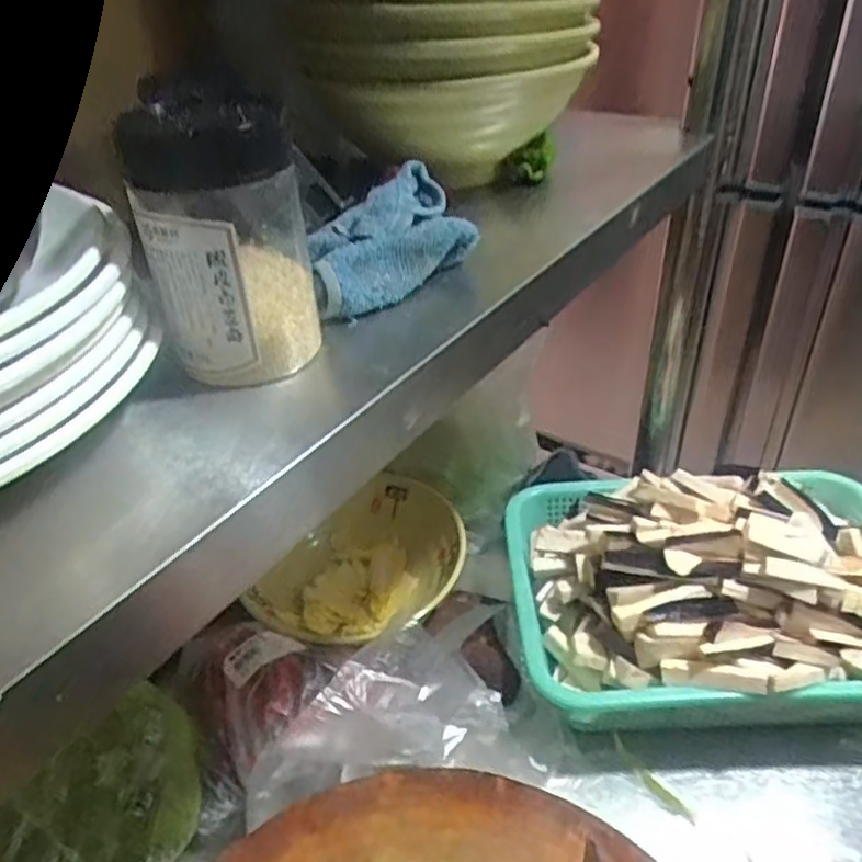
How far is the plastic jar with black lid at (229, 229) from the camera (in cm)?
31.0
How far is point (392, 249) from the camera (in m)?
0.363
